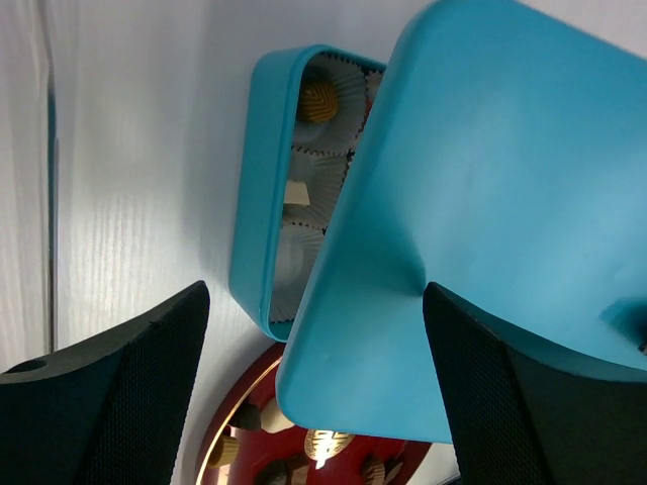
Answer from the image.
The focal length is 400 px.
Is the surface at (105, 147) nearer the camera than the surface at (318, 376) is? Nope
Range to the surface at (533, 466)? Round it. Approximately 8 cm
What's the camera depth reading for the surface at (68, 395)? Round it. Approximately 7 cm
Need to know the nearer one: the surface at (102, 412) or the surface at (361, 456). The surface at (102, 412)
Does the gap between the lens and the surface at (241, 75) exceed 60 cm? Nope
